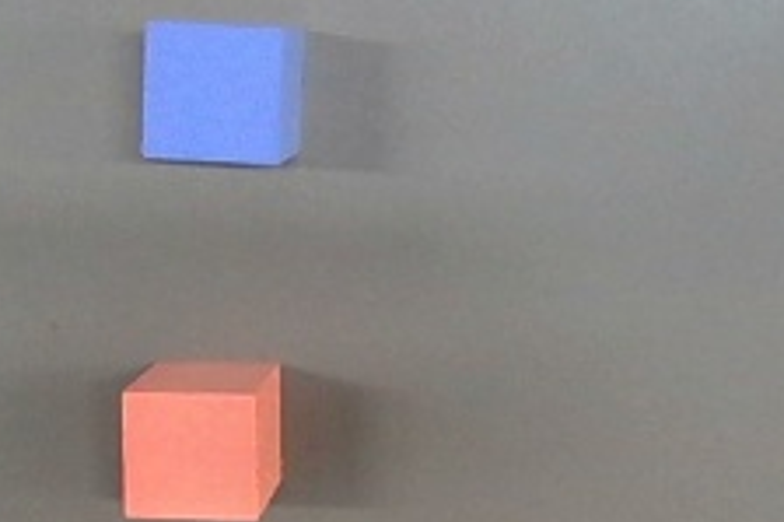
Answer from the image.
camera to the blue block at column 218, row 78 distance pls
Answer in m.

0.597

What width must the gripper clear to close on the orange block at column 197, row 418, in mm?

70

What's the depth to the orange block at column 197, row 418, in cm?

62.1

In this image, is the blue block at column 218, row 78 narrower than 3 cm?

no

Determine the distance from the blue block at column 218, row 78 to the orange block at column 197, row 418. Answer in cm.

15.6

